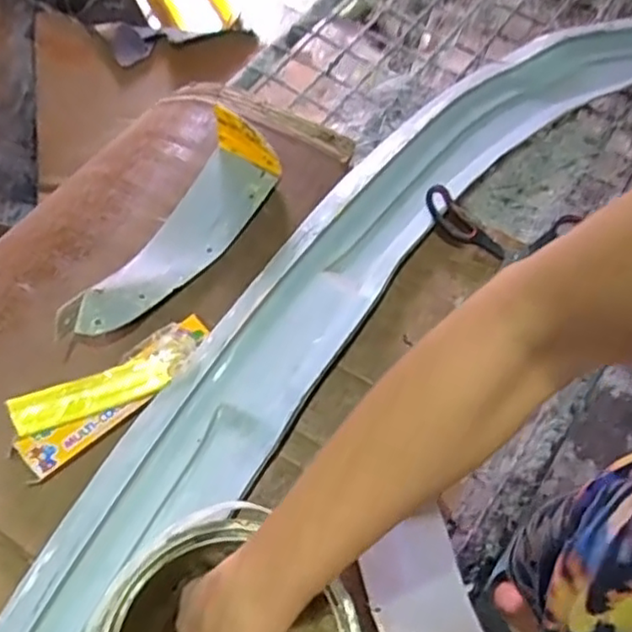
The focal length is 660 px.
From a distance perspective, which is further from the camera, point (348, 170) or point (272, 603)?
point (348, 170)

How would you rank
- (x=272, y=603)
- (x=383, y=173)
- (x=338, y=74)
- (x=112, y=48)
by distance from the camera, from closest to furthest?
(x=272, y=603)
(x=383, y=173)
(x=338, y=74)
(x=112, y=48)

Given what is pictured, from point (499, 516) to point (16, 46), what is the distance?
1.48m

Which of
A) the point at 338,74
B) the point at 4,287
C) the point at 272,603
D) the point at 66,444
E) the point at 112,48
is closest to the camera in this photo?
the point at 272,603

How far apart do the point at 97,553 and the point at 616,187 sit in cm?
75.3

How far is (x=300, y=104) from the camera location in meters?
0.89

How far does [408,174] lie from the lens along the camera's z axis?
85.0cm

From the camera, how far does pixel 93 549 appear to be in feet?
1.94

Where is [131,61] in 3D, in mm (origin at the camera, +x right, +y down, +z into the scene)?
(-486, -668, 1726)

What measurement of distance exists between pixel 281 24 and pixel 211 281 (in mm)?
1637

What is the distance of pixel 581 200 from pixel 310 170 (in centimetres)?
34.7

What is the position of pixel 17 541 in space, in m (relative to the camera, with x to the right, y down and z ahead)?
(-0.282, 0.213, 0.621)

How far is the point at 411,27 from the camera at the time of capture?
3.275 feet

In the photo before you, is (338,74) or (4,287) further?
(338,74)

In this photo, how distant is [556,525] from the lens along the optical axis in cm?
74.7

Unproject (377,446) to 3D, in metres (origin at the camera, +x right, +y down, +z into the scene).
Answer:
(0.033, 0.071, 0.357)

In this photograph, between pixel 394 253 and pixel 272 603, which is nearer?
pixel 272 603

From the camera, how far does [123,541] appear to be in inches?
23.35

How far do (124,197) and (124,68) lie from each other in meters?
1.07

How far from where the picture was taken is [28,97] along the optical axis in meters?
1.58

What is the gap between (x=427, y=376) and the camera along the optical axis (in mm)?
342

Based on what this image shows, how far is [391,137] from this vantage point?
0.86 m

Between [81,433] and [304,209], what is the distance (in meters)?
0.38
